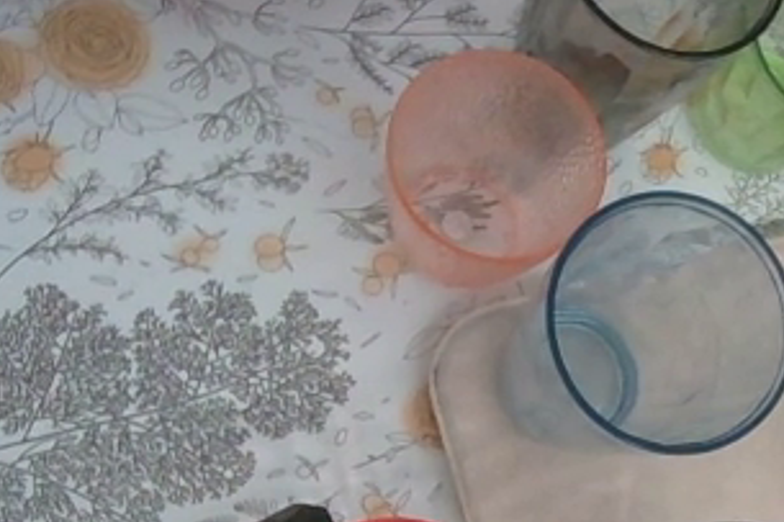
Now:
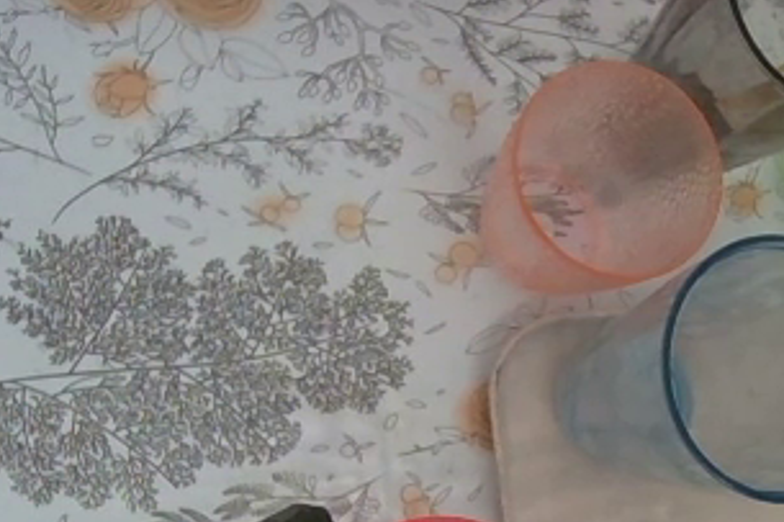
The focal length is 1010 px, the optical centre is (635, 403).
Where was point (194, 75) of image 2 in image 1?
[95, 137]
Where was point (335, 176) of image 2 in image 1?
[248, 209]
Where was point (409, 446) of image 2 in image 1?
[363, 457]
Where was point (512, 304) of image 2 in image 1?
[442, 304]
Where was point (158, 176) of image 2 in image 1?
[76, 239]
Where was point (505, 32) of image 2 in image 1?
[393, 40]
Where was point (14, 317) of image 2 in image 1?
out of view
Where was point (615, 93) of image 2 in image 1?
[489, 82]
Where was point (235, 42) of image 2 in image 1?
[129, 98]
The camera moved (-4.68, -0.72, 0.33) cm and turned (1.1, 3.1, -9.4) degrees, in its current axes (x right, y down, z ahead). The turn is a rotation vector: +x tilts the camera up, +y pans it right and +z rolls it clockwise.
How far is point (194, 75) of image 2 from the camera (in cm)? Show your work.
Same point in image 1: (95, 137)
Lens distortion: small
Corrected for the turn = (95, 137) rotated by (-1.1, -3.1, 9.4) degrees = (77, 59)
Parallax in x = 77 - 194 = -117 px
Pixels from centre = 77 - 635 = -558 px
Depth = (focal length × move right - pixels from centre × move ahead) / parallax = (1010 × (-4.68) - (-558) × 0.33) / (-117) = (-4726.8 - (-184.14)) / (-117) = -4542.66 / (-117) = 38.8 cm
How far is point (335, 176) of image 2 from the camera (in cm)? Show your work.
Same point in image 1: (248, 209)
Lens distortion: small
Corrected for the turn = (248, 209) rotated by (-1.1, -3.1, 9.4) degrees = (222, 159)
Parallax in x = 222 - 335 = -113 px
Pixels from centre = 222 - 635 = -413 px
Depth = (focal length × move right - pixels from centre × move ahead) / parallax = (1010 × (-4.68) - (-413) × 0.33) / (-113) = (-4726.8 - (-136.29)) / (-113) = -4590.51 / (-113) = 40.6 cm
